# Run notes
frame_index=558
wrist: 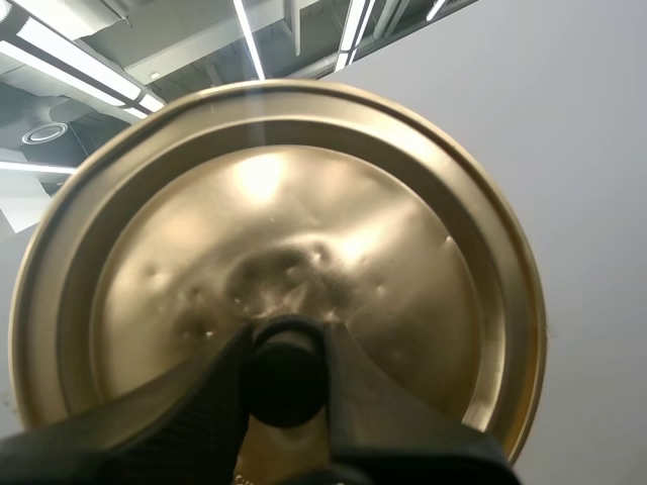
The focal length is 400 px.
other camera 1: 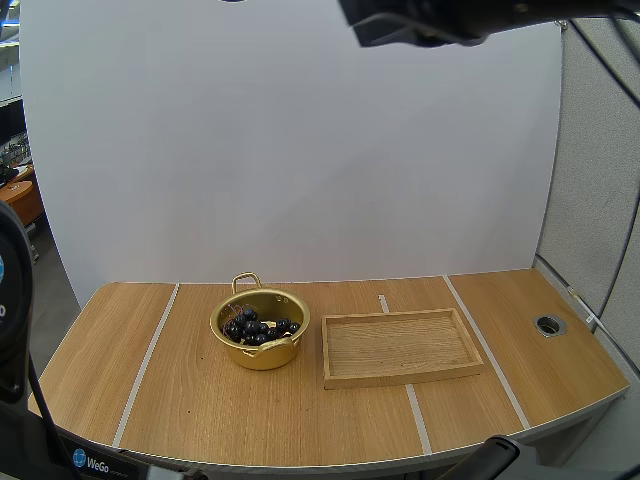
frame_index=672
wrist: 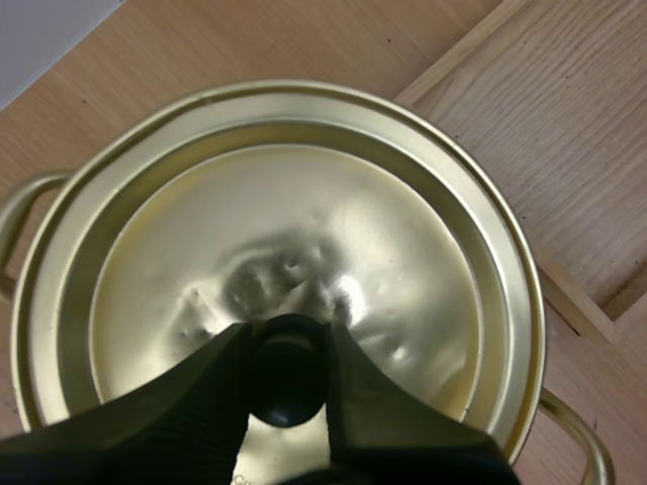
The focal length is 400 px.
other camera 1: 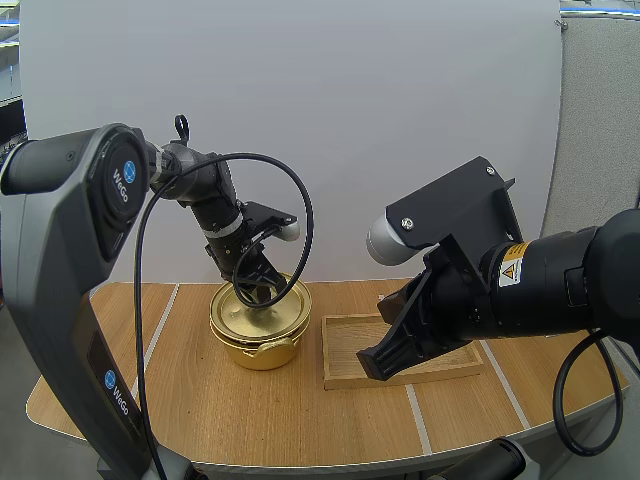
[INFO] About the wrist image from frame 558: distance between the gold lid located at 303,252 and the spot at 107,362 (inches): 3.0
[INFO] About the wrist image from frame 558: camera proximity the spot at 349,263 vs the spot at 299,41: spot at 349,263
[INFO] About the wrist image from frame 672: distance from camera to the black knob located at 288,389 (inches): 4.4
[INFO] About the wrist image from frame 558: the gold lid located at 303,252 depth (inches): 5.3
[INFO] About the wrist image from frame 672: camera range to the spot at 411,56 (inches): 8.6
